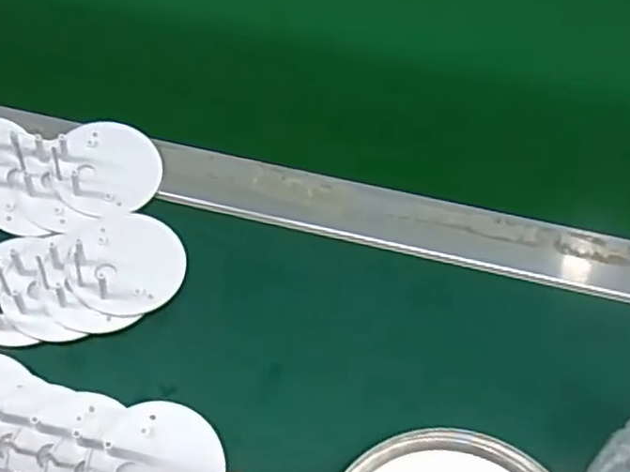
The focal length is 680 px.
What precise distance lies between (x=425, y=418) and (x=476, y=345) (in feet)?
0.160

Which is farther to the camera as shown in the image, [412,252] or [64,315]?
[412,252]

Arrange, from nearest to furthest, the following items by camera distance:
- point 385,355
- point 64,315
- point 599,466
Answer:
point 599,466, point 64,315, point 385,355

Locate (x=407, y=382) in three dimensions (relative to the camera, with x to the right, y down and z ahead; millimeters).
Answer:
(51, 81, 375)

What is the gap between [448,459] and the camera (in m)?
0.330

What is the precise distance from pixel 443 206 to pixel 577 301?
0.092 m

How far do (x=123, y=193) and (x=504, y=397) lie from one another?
0.240m

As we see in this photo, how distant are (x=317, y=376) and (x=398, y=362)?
0.046 meters

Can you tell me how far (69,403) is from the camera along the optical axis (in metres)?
0.321

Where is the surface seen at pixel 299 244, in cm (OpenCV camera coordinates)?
(-0.9, 0.5, 38.3)

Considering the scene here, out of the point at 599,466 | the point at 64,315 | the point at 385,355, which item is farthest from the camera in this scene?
the point at 385,355

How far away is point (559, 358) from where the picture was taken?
362 millimetres

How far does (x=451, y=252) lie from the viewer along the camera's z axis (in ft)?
1.279

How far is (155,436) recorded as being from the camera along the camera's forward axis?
0.314 m

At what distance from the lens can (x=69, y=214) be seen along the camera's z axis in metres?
0.373

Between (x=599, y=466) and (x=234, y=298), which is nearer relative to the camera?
(x=599, y=466)

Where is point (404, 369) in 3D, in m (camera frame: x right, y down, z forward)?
(0.049, 0.074, 0.377)

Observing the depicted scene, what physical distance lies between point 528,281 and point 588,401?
6.8cm

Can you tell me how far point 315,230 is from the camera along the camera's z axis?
38.8cm

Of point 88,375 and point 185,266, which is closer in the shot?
point 88,375

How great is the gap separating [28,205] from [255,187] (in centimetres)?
12.9

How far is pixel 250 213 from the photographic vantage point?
394 mm

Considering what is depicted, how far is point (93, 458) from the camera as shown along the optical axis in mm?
306
